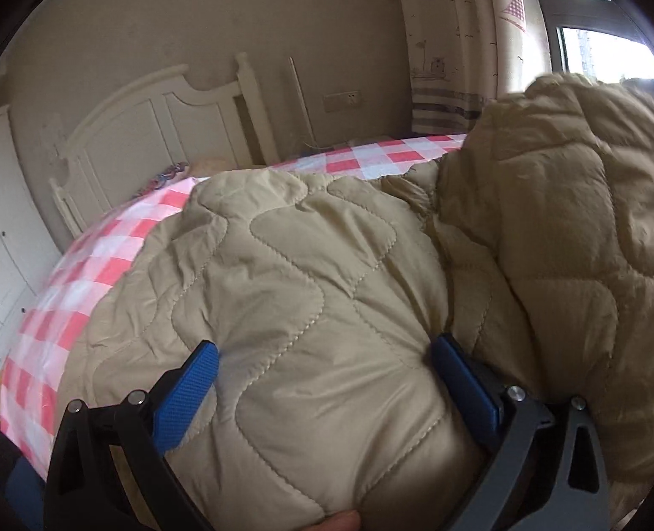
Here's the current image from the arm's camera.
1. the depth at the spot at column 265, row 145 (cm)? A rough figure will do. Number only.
113
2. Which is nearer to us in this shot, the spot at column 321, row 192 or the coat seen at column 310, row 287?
coat seen at column 310, row 287
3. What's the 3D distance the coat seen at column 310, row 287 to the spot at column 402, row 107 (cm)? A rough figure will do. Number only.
131
